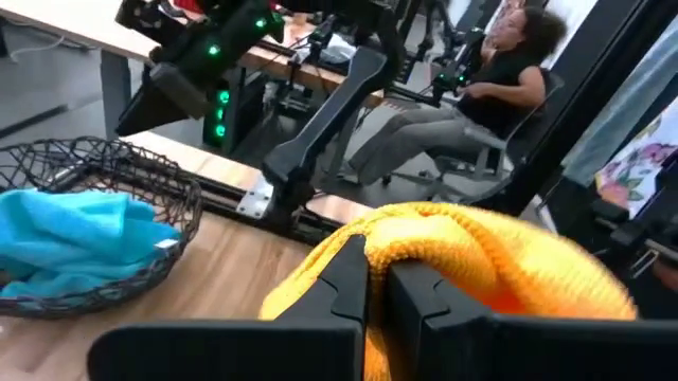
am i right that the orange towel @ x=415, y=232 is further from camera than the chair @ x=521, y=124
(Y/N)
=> N
